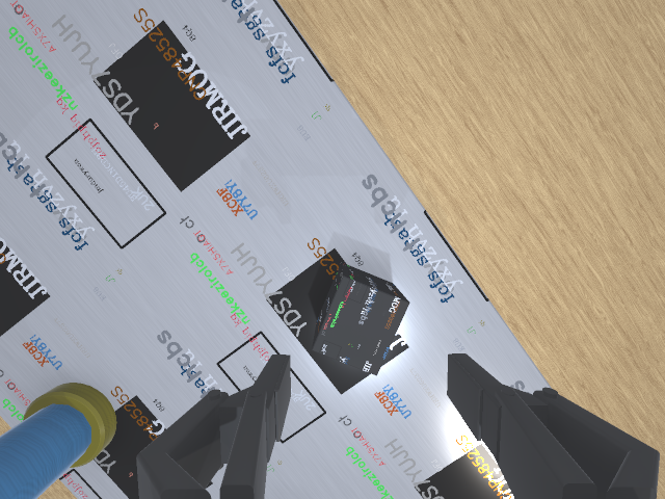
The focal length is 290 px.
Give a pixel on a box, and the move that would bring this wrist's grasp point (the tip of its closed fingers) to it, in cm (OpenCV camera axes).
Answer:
(358, 319), offset (0.4, -0.3, 10.0)

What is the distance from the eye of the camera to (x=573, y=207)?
1.087m

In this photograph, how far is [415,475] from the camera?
13.35 inches

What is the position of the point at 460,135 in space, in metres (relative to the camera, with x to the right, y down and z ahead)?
(0.465, -0.412, 1.061)

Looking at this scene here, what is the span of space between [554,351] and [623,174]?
70.9cm

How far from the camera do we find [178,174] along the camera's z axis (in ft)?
0.993

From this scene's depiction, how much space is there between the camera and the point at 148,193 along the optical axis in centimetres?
30.5

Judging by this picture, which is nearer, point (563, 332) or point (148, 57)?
point (148, 57)

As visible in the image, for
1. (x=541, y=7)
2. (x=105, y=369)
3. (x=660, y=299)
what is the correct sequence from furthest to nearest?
(x=660, y=299) > (x=541, y=7) > (x=105, y=369)

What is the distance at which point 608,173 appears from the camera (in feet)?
3.516

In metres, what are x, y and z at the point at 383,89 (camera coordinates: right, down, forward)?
(0.184, -0.569, 1.046)

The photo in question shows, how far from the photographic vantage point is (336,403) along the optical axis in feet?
1.082

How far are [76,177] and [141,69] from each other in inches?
5.11

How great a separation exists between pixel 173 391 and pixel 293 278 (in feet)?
0.622

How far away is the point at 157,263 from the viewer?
31.3cm

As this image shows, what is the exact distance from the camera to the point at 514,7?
1012mm

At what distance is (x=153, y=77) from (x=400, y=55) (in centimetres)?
99.2

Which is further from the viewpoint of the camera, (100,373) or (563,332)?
(563,332)
